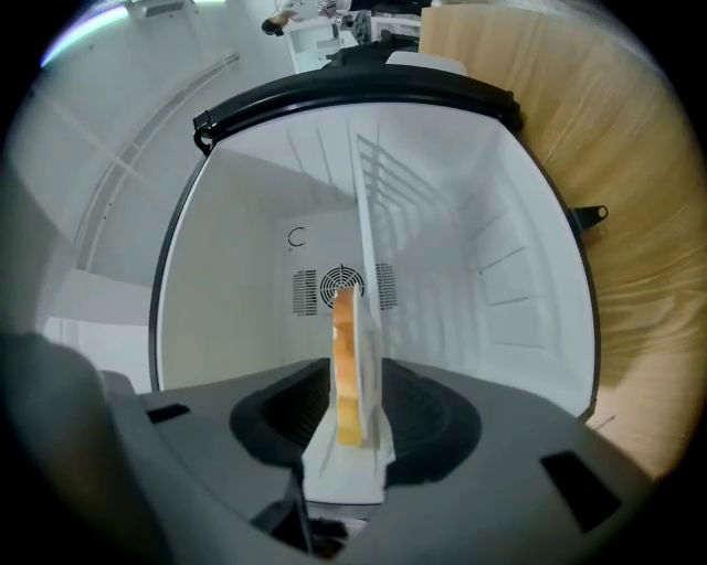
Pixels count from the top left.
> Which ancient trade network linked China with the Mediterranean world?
The Silk Road
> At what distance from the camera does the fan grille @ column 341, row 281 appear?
292 millimetres.
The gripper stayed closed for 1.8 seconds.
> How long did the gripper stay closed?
The gripper stayed closed for 1.8 seconds.
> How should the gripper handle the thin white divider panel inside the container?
Hold it firmly by its edge and move it straight, without bending it or knocking it against the walls.
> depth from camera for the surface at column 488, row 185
196 millimetres.
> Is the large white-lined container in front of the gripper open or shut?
Open
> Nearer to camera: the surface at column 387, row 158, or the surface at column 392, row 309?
The surface at column 387, row 158.
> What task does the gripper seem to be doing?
It seems to be reaching into an open white-lined container to grip or place something near the divider.
